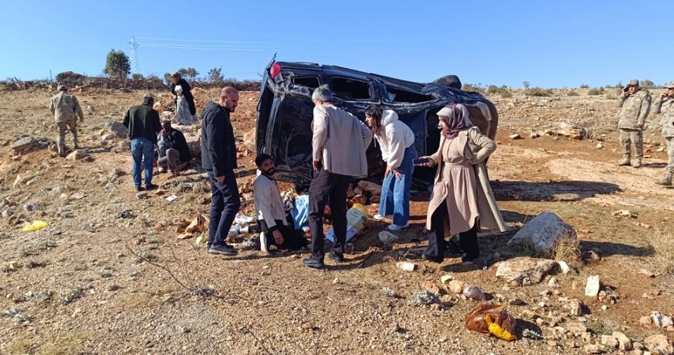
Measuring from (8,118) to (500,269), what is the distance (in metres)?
14.5

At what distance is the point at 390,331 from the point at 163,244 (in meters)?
3.16

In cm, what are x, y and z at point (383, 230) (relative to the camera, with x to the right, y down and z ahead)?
(54, 62, 545)

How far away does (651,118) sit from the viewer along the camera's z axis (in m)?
15.1

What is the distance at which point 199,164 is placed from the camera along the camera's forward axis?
8711mm

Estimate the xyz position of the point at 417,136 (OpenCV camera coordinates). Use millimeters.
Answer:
(1096, -563, 6359)

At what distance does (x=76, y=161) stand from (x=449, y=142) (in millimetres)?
8102

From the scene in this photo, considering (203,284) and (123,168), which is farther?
(123,168)

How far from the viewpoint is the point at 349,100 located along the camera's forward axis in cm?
629

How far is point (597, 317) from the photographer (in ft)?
11.6

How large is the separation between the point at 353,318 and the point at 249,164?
18.0ft

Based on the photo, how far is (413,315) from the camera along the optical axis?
357 centimetres

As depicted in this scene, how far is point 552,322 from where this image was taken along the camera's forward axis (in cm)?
343

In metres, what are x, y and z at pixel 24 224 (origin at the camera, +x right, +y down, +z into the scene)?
(-4.46, 0.68, 6.66)

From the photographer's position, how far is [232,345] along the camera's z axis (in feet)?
10.2

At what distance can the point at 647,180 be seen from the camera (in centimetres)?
833

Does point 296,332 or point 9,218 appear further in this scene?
point 9,218

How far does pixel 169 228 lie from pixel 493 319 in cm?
420

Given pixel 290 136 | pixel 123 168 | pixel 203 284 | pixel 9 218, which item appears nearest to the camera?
pixel 203 284

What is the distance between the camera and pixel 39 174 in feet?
29.0

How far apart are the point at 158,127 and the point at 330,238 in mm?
4070

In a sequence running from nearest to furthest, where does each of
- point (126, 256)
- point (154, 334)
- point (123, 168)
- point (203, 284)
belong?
point (154, 334)
point (203, 284)
point (126, 256)
point (123, 168)
